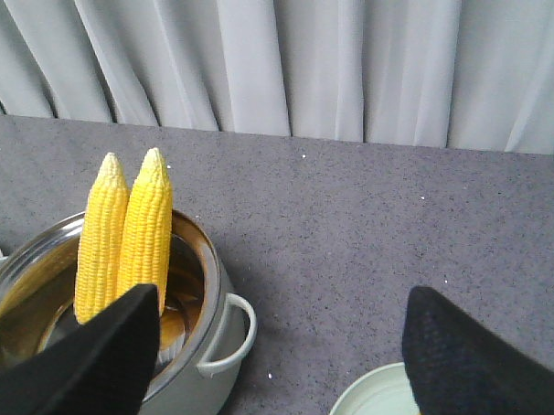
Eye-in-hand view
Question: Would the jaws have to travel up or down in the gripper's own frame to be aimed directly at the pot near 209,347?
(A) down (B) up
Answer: (A)

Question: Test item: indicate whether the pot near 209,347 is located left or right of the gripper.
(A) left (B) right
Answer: (A)

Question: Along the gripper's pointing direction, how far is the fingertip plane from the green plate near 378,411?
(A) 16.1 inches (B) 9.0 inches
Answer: (B)

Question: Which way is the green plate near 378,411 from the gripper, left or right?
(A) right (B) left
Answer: (A)

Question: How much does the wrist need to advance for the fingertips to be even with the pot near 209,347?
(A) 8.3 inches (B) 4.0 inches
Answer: (A)

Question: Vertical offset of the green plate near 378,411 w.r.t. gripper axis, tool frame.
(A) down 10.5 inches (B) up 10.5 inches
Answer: (A)

